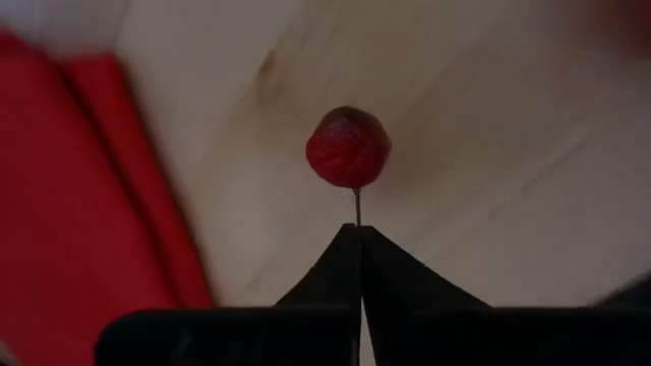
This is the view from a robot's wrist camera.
Q1. If I'm looking through this camera, how far away is pixel 81,337? Use mm. Just the number.
A1. 168

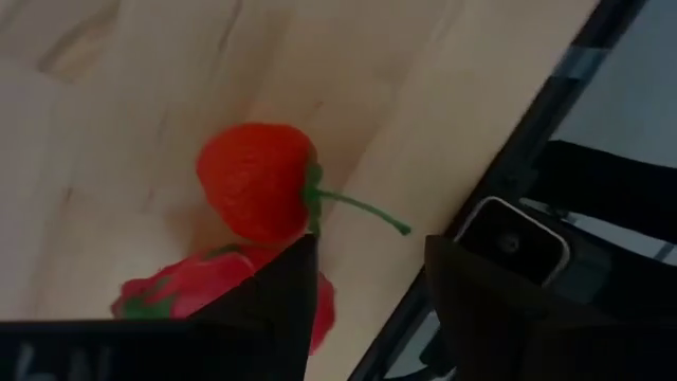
Q2. If I'm looking through this camera, how far away is pixel 83,51? Use mm. Just the number.
A2. 104

